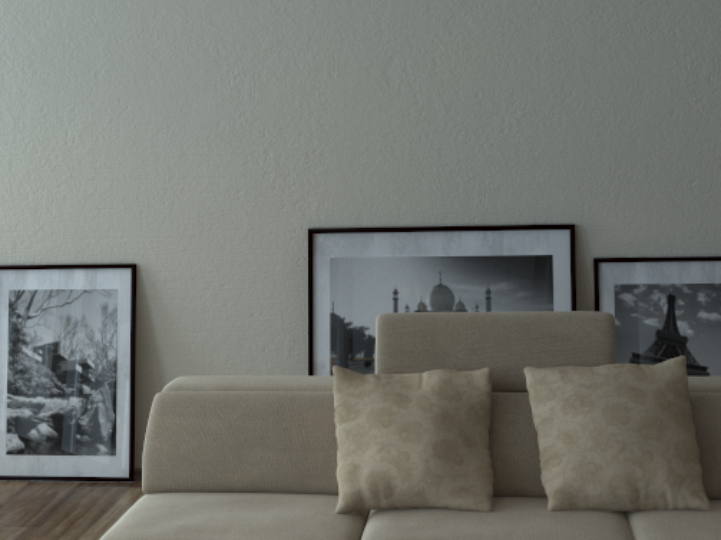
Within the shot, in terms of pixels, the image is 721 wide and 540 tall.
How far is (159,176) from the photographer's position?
581 centimetres

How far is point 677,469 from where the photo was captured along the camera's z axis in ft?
12.8

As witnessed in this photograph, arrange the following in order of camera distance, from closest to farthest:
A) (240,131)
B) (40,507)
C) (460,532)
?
(460,532)
(40,507)
(240,131)

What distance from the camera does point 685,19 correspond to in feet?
18.0

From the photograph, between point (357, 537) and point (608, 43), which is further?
point (608, 43)

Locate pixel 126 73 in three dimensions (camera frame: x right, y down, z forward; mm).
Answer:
(-1071, -900, 5774)

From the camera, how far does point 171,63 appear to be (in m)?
5.75

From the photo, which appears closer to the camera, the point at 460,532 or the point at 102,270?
the point at 460,532

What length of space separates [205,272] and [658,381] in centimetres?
246

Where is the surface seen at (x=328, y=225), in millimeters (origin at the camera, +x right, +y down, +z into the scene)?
(-144, -201, 5749)

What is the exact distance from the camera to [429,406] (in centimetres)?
403

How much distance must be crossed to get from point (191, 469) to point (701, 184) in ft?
8.72

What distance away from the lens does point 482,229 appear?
566 cm

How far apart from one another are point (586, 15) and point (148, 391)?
2615 mm

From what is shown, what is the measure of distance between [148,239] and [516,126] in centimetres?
175

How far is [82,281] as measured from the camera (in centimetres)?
587

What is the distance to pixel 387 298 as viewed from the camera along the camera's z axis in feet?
18.7

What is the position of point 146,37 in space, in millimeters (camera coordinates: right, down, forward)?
(-974, -1059, 5749)

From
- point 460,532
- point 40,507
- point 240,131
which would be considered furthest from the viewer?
point 240,131

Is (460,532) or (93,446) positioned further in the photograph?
(93,446)

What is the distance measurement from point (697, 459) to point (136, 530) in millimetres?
1715

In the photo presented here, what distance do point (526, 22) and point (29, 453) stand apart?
2.98 m

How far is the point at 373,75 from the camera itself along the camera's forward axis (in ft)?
18.6
